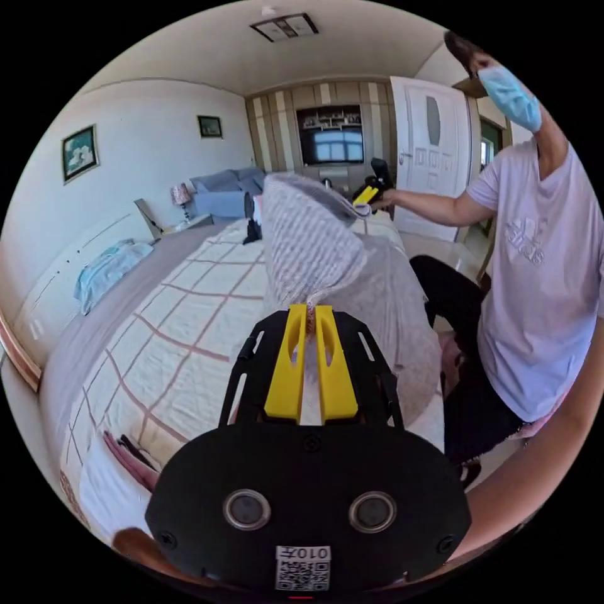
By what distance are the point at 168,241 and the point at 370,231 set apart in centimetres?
161.5

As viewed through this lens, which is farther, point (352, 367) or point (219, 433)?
point (352, 367)

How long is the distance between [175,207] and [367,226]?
245.5 centimetres

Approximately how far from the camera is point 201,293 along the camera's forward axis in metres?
0.541

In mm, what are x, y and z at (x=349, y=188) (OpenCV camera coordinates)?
(981, -2638, 3303)

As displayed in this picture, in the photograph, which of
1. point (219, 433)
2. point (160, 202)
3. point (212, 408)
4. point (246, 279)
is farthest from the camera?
point (160, 202)

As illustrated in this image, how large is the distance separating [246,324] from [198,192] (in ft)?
8.523

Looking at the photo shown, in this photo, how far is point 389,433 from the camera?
0.047m

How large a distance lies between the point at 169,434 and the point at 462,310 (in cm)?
85.5

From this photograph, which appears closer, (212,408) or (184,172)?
(212,408)

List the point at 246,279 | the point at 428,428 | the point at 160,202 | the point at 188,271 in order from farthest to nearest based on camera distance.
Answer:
the point at 160,202
the point at 188,271
the point at 246,279
the point at 428,428

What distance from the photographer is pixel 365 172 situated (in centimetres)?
296.1

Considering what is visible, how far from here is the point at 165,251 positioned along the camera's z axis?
105.0 centimetres

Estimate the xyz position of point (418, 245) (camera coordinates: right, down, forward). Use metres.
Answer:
(1.447, -0.794, 1.892)

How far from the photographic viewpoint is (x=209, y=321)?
0.436 m

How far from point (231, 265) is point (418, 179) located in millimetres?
2400

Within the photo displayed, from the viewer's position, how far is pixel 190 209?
193.4 cm

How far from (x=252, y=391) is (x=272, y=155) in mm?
4671

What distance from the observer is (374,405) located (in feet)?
0.202

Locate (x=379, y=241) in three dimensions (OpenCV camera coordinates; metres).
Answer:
(0.285, -0.257, 0.618)

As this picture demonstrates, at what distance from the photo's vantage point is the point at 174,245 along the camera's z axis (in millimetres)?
1087

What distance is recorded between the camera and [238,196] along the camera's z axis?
68.58 inches
